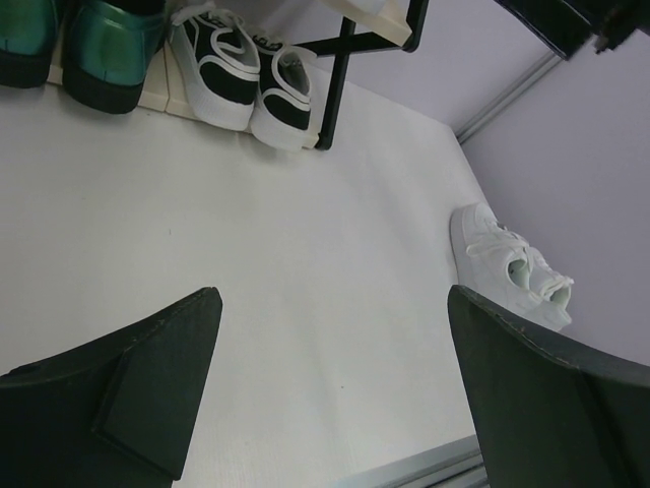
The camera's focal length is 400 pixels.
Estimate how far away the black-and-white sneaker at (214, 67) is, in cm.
49.7
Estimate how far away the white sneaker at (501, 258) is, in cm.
65.2
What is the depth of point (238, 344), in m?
0.407
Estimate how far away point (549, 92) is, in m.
0.921
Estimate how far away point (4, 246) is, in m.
0.330
